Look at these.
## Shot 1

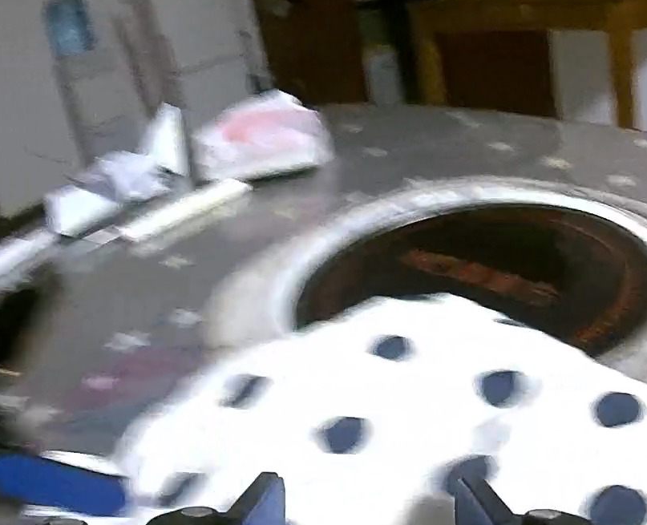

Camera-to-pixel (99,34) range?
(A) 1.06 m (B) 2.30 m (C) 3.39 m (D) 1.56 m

C

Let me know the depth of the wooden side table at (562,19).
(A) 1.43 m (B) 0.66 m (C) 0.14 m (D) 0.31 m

A

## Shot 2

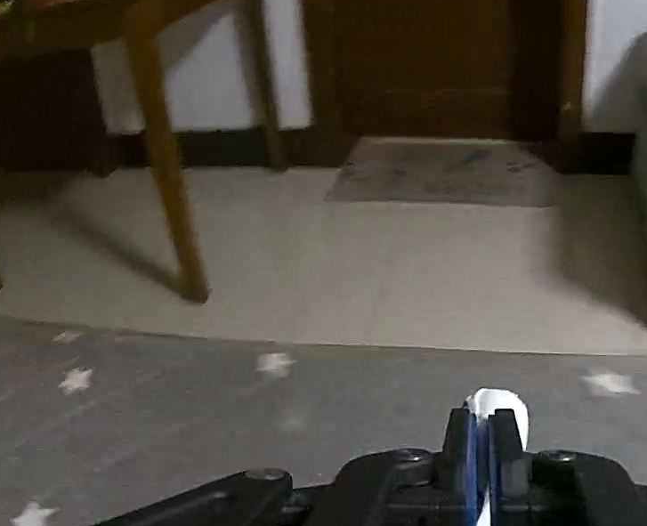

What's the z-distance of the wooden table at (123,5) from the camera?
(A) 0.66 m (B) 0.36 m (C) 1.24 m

C

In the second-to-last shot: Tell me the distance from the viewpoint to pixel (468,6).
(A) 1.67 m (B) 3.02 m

A

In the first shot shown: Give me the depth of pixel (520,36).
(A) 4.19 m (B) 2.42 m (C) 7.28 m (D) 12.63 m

B

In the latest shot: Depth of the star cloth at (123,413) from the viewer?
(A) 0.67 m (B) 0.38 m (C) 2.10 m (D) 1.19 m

B

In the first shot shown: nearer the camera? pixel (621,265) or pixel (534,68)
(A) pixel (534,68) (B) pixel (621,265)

B

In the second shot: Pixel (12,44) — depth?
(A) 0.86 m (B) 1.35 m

B

